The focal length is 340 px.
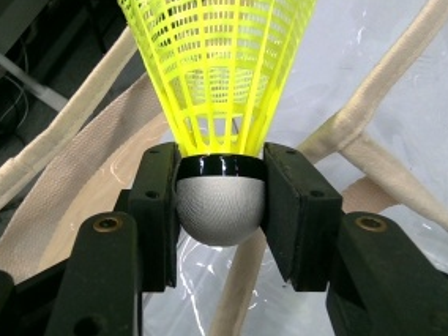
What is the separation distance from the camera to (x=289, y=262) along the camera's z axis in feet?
0.27

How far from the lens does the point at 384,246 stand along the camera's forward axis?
0.221 feet

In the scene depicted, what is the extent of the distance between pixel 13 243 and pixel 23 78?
153.2 centimetres

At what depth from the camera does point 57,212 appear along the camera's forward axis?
0.19m

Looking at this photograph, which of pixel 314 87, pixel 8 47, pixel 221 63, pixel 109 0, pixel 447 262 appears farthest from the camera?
pixel 8 47

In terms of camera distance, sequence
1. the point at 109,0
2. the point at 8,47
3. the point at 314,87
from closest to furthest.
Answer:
the point at 314,87 → the point at 109,0 → the point at 8,47

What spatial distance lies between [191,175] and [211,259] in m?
0.23

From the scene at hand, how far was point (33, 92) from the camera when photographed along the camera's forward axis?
1483 mm

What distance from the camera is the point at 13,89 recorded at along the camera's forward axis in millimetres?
1555

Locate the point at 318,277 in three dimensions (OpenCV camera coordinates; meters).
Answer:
(0.022, 0.025, 0.081)

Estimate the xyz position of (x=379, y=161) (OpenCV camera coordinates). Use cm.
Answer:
(5.4, -0.2, 12.3)

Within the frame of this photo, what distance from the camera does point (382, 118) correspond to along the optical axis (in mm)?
308

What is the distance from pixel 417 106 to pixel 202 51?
0.920ft

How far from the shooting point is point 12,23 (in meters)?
1.28

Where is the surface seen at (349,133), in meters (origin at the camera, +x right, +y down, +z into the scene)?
(0.041, -0.012, 0.117)

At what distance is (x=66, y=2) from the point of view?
5.813 feet

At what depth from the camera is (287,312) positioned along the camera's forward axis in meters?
0.27

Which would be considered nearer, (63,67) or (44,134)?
(44,134)

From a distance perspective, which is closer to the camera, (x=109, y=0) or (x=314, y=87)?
(x=314, y=87)

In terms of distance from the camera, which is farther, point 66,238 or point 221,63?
point 66,238

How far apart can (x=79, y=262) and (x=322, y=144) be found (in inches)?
3.46

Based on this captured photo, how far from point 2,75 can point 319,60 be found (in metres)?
1.69

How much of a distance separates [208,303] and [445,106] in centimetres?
25.6
